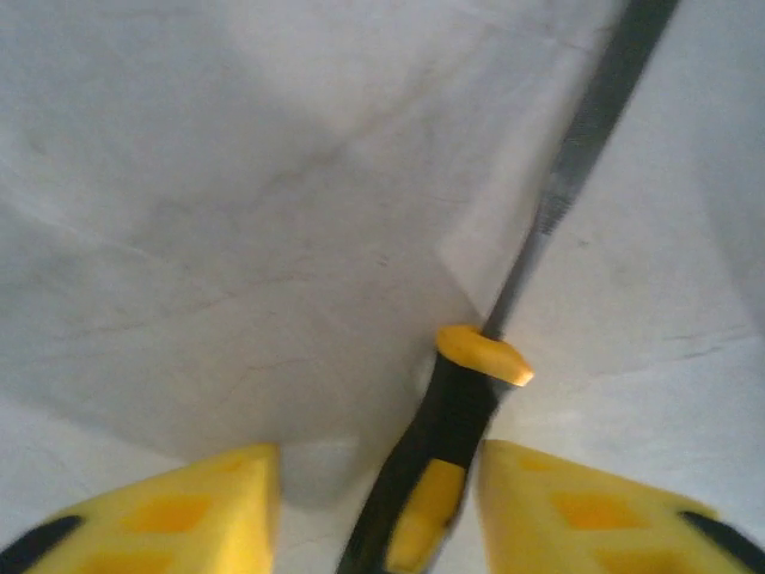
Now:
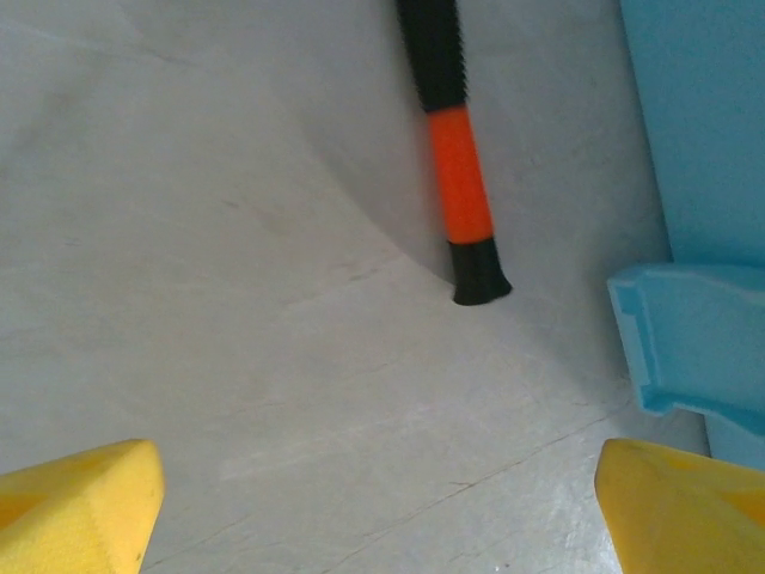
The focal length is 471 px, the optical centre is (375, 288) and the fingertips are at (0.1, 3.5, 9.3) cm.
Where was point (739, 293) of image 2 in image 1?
out of view
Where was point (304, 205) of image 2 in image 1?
[663, 254]
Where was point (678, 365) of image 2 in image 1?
out of view
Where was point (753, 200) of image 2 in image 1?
out of view
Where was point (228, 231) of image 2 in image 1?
[565, 273]
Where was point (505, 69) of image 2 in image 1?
out of view
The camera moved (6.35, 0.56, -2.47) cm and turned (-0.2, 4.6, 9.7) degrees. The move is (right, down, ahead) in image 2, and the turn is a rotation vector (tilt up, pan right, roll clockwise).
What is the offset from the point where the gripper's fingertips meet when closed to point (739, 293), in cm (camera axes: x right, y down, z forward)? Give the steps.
In image 1: out of view, so can't triangulate
Estimated depth ≈ 10.6 cm
Right of the camera = (x − centre x) × depth ÷ focal length = (739 − 375) × 10.6 ÷ 471 = 8.2 cm
Down from the camera = (y − centre y) × depth ÷ focal length = (293 − 288) × 10.6 ÷ 471 = 0.1 cm
Offset = (right, down, depth) − fingertips = (8.2, 0.1, 10.6) − (0.1, 3.5, 9.3) = (8.1, -3.4, 1.3) cm
Is that point where the fingertips would close? no
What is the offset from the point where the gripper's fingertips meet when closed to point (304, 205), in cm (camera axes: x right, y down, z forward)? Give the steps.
In image 1: (663, 254)
Lens distortion: small
With the camera's turn undone = (663, 254) rotated by (0.2, -4.6, -9.7) degrees = (604, 211)
Parallax in x = 604 − 304 = 300 px
Pixels from centre = 604 − 375 = 229 px
Depth = (focal length × move right − pixels from centre × move ahead) ÷ parallax = (471 × 6.35 − 229 × (-2.47)) ÷ 300 = (2990.85 − (-565.63)) ÷ 300 = 3556.48 ÷ 300 = 11.9 cm
Right of the camera = (x − centre x) × depth ÷ focal length = (304 − 375) × 11.9 ÷ 471 = -1.8 cm
Down from the camera = (y − centre y) × depth ÷ focal length = (205 − 288) × 11.9 ÷ 471 = -2.1 cm
Offset = (right, down, depth) − fingertips = (-1.8, -2.1, 11.9) − (0.1, 3.5, 9.3) = (-1.9, -5.6, 2.6) cm
Is that point where the fingertips would close? no
